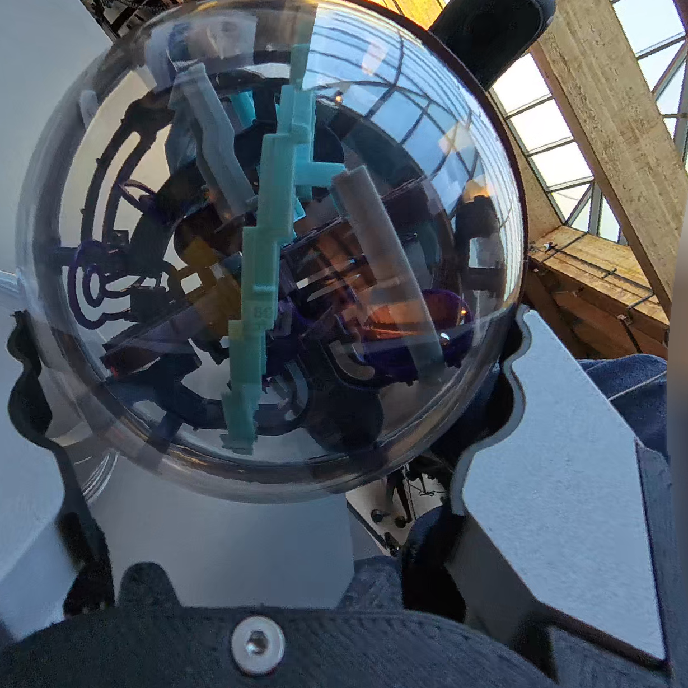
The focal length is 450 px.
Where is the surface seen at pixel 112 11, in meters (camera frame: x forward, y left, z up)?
(4.062, 2.335, 3.327)

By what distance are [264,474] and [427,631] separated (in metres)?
0.070

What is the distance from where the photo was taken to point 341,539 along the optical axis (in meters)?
0.355

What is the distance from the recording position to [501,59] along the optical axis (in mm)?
242

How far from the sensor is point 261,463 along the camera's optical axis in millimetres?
117

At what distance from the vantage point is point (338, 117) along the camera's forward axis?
0.111 metres

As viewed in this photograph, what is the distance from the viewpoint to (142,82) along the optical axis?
10.4 cm

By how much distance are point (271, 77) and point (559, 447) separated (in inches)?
4.02

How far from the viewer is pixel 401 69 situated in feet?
0.384

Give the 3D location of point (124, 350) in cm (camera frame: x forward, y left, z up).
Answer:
(10.6, 5.6, -0.2)

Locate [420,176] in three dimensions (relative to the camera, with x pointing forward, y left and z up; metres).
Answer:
(0.116, -0.017, 0.042)

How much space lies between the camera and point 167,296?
0.106 meters

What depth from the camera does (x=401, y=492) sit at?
2.959 metres

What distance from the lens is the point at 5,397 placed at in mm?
80

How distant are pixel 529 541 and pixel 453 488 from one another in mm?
12

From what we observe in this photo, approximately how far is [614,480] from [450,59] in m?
0.107

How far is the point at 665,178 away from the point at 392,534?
13.803 feet
